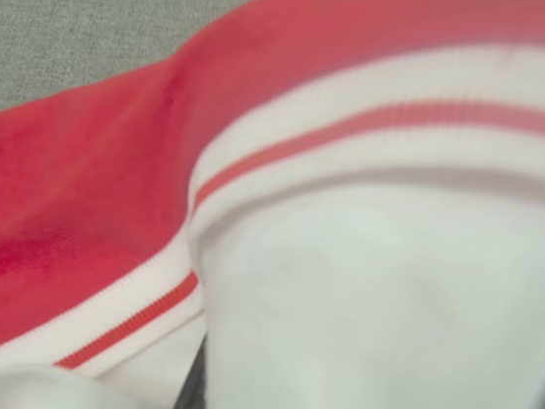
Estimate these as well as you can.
Looking through the camera, the surface at 28,67 is about 16.7 cm away.
Looking through the camera, the surface at 166,9 is about 18.0 cm away.
From where the picture was taken, the surface at 66,278 is about 12.2 cm away.
The depth of the surface at 7,79 is 16.5 cm.
